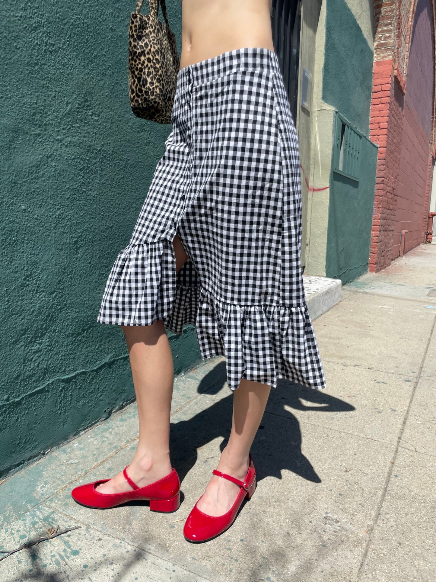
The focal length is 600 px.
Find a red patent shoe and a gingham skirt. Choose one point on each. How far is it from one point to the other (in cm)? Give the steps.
Red patent shoe: pixel (149, 493), depth ≈ 135.3 cm
Gingham skirt: pixel (225, 227), depth ≈ 122.8 cm
Offset in the image plane ≈ 60.7 cm
Depth offset = 135.3 - 122.8 = 12.5 cm
Total distance = √(offset in the image plane² + depth offset²) = √(60.7² + 12.5²) = 62.0 cm
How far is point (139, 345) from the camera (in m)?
1.30
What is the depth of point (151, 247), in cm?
126.5
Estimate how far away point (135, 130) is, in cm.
178.0
